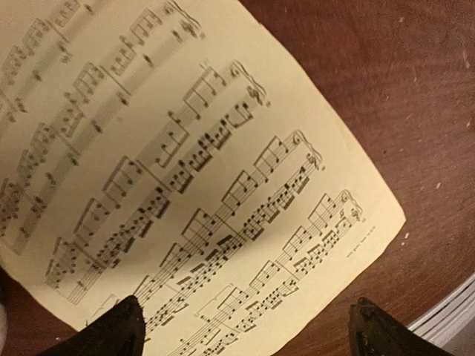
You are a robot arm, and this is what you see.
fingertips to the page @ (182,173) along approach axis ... 46 mm
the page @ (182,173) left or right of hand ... left
